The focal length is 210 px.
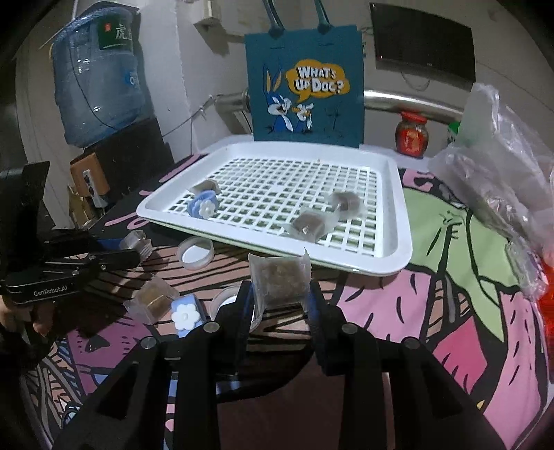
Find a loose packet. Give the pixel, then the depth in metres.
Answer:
[156,299], 0.152 metres

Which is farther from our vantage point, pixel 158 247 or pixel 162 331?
pixel 158 247

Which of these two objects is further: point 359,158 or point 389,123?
point 389,123

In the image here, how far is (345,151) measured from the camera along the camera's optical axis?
12.95 inches

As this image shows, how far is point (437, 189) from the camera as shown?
10.99 inches

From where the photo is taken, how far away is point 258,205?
0.257m

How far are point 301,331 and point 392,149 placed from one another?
489 millimetres

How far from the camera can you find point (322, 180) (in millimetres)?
294

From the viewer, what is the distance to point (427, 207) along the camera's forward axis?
0.807ft

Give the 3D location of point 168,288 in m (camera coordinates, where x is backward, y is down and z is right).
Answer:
(-0.162, 0.049, -0.094)

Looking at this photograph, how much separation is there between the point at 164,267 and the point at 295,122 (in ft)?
1.351

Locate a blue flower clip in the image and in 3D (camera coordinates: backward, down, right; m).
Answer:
(204,208), at (-0.235, -0.028, -0.085)

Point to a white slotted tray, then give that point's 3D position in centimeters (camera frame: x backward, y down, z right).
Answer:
[398, 256], at (-14.4, 1.9, 9.2)

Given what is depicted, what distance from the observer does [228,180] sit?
32.2 cm

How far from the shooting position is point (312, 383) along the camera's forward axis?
4.43 inches

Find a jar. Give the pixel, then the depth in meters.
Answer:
(412, 135), 0.371 meters

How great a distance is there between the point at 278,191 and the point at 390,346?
0.236 metres

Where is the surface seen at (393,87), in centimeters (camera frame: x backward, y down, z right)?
(-107.2, -101.8, 80.3)

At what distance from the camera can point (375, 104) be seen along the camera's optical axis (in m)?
0.415

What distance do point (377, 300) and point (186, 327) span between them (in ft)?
0.486

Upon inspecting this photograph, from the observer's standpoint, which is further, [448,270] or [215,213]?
[215,213]
